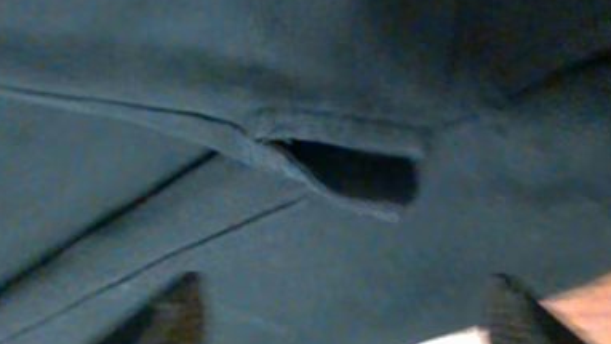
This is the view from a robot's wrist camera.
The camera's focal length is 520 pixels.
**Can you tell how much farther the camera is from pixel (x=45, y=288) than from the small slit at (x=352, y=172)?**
4.5 cm

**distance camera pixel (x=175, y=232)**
17.1 cm

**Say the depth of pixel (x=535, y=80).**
13.2 cm

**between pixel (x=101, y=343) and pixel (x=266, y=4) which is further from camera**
pixel (x=266, y=4)

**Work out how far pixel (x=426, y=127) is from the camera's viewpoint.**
14.4 cm

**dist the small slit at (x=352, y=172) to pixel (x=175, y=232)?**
6.3 cm

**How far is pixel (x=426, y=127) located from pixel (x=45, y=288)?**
14.2 cm

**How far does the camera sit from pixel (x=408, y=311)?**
17.0 cm

